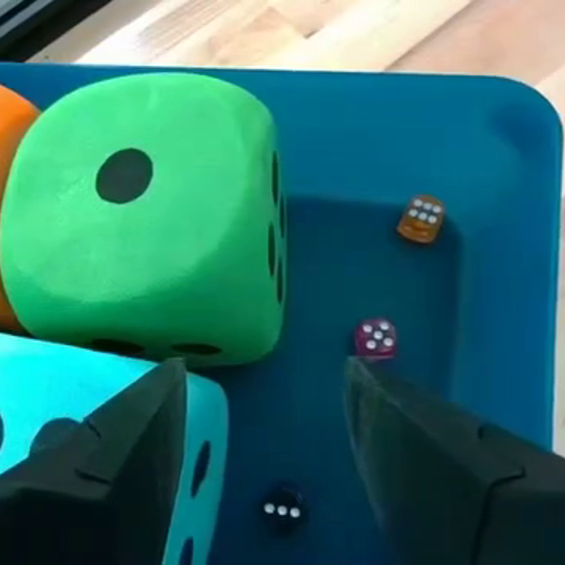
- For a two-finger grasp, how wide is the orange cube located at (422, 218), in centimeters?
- 1.4 centimetres
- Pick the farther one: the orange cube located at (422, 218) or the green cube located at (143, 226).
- the orange cube
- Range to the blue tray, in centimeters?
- 17.4 centimetres
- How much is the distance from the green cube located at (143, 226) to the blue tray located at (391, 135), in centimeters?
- 9.5 centimetres
